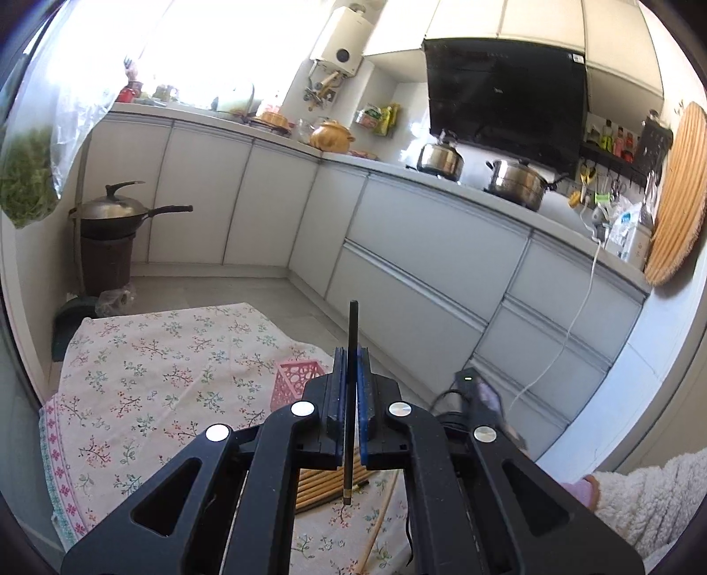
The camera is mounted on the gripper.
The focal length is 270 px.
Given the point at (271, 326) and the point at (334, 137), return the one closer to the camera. the point at (271, 326)
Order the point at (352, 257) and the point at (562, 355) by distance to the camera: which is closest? the point at (562, 355)
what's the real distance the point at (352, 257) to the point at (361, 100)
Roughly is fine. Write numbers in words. four feet
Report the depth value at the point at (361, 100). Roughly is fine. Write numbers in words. five feet
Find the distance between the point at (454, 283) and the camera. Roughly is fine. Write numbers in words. three feet
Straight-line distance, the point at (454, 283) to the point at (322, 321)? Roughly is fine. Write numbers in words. two feet
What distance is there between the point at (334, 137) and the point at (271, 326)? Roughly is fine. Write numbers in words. four feet
